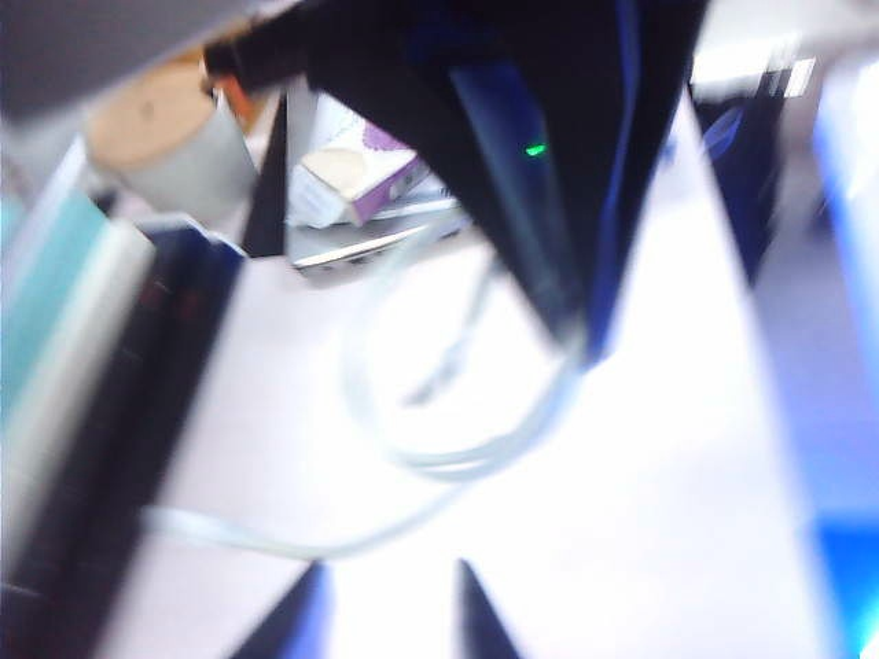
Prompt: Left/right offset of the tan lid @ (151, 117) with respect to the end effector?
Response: Left: 19.8 cm.

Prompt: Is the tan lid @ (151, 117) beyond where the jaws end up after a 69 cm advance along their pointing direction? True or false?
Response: False.

